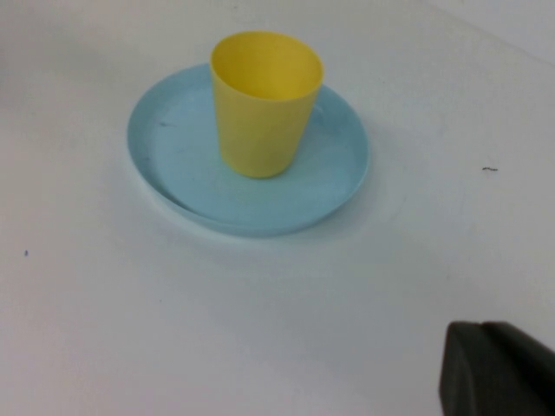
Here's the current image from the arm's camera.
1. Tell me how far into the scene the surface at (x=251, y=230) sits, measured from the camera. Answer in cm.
The depth is 34.2 cm.
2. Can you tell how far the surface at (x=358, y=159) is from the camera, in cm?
Maybe 39.3 cm.
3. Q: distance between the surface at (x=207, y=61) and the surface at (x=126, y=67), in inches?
I'd say 2.7 in.
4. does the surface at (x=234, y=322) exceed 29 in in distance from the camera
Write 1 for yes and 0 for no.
0
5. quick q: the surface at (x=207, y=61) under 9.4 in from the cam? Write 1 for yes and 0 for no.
0
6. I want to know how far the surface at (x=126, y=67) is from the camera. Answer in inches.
17.3 in or so.
